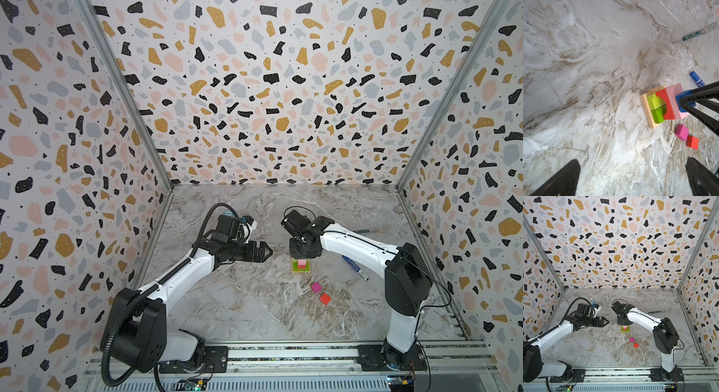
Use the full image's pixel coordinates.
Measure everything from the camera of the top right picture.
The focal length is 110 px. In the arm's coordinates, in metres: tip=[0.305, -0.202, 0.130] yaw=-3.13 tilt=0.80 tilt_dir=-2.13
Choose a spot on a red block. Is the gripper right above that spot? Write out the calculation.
Red block: at (670, 111)
Spot straight below the gripper: (599, 144)
Error right in the picture ≈ 0.118 m
Error up in the picture ≈ 0.057 m
Picture right, in the arm's axes = (cos(yaw), sin(yaw)) = (cos(-3.13), sin(-3.13)) = (-1.000, -0.012)
Picture up, in the arm's axes = (-sin(yaw), cos(yaw)) = (0.012, -1.000)
Move = error right × picture right + error up × picture up = 0.118 × (-1.000, -0.012) + 0.057 × (0.012, -1.000) = (-0.117, -0.058) m
Goal = tip + move = (0.305, -0.202) + (-0.117, -0.058) = (0.188, -0.260) m
Distance to move = √((-0.117)² + (-0.058)²) = 0.131 m
Lined up (within 0.02 m)? 0.131 ≥ 0.02, so no
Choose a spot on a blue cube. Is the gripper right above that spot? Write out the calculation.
Blue cube: at (683, 94)
Spot straight below the gripper: (599, 144)
Error right in the picture ≈ 0.115 m
Error up in the picture ≈ 0.081 m
Picture right, in the arm's axes = (cos(yaw), sin(yaw)) = (cos(-3.13), sin(-3.13)) = (-1.000, -0.012)
Picture up, in the arm's axes = (-sin(yaw), cos(yaw)) = (0.012, -1.000)
Move = error right × picture right + error up × picture up = 0.115 × (-1.000, -0.012) + 0.081 × (0.012, -1.000) = (-0.114, -0.082) m
Goal = tip + move = (0.305, -0.202) + (-0.114, -0.082) = (0.191, -0.284) m
Distance to move = √((-0.114)² + (-0.082)²) = 0.140 m
Lined up (within 0.02 m)? 0.140 ≥ 0.02, so no
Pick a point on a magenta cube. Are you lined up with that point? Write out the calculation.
Magenta cube: at (681, 131)
Spot straight below the gripper: (599, 144)
Error right in the picture ≈ 0.205 m
Error up in the picture ≈ 0.016 m
Picture right, in the arm's axes = (cos(yaw), sin(yaw)) = (cos(-3.13), sin(-3.13)) = (-1.000, -0.012)
Picture up, in the arm's axes = (-sin(yaw), cos(yaw)) = (0.012, -1.000)
Move = error right × picture right + error up × picture up = 0.205 × (-1.000, -0.012) + 0.016 × (0.012, -1.000) = (-0.205, -0.018) m
Goal = tip + move = (0.305, -0.202) + (-0.205, -0.018) = (0.100, -0.220) m
Distance to move = √((-0.205)² + (-0.018)²) = 0.206 m
Lined up (within 0.02 m)? 0.206 ≥ 0.02, so no
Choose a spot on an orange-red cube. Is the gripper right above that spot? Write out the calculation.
Orange-red cube: at (692, 142)
Spot straight below the gripper: (599, 144)
Error right in the picture ≈ 0.248 m
Error up in the picture ≈ -0.013 m
Picture right, in the arm's axes = (cos(yaw), sin(yaw)) = (cos(-3.13), sin(-3.13)) = (-1.000, -0.012)
Picture up, in the arm's axes = (-sin(yaw), cos(yaw)) = (0.012, -1.000)
Move = error right × picture right + error up × picture up = 0.248 × (-1.000, -0.012) + (-0.013) × (0.012, -1.000) = (-0.248, 0.010) m
Goal = tip + move = (0.305, -0.202) + (-0.248, 0.010) = (0.057, -0.192) m
Distance to move = √((-0.248)² + 0.010²) = 0.248 m
Lined up (within 0.02 m)? 0.248 ≥ 0.02, so no
